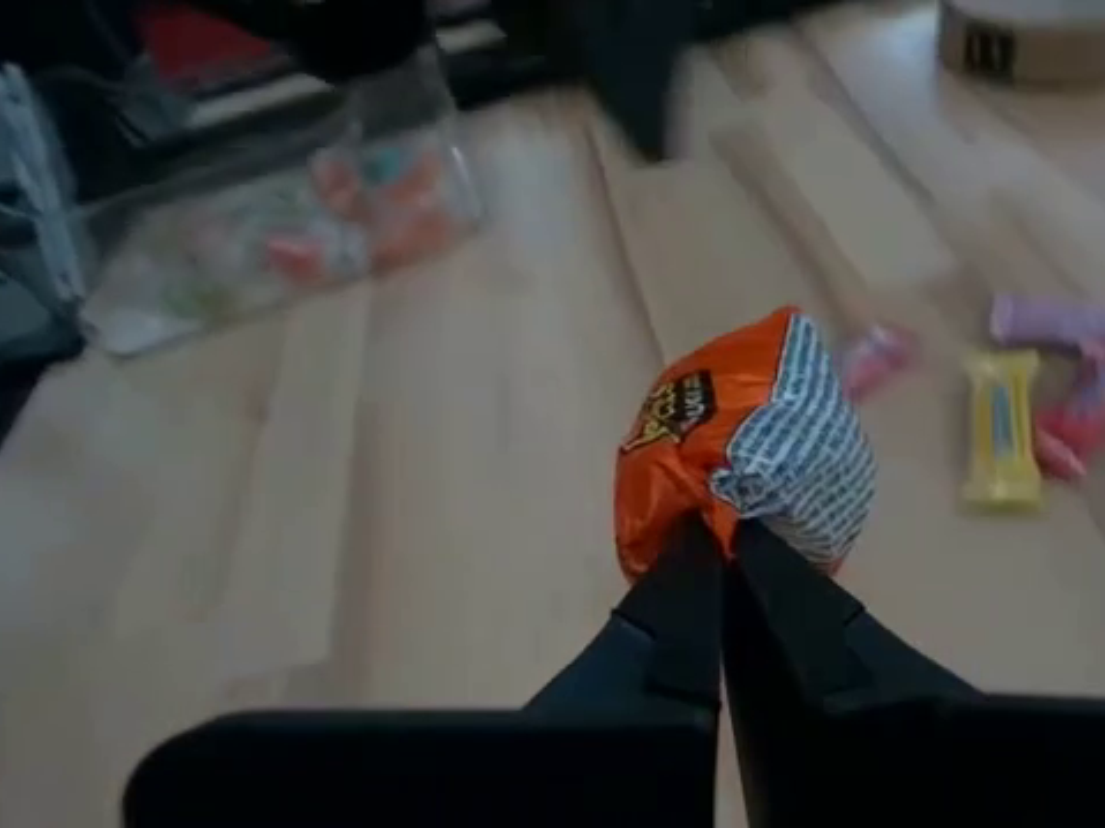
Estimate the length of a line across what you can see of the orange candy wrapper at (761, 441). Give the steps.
Physical span: about 3.9 cm
Edges: (620, 447), (867, 438)
Apparent span = sqrt((867 - 620)^2 + (447 - 438)^2) = 247 px
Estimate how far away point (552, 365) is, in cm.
33.0
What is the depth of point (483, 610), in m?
0.25
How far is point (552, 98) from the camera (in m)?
0.52
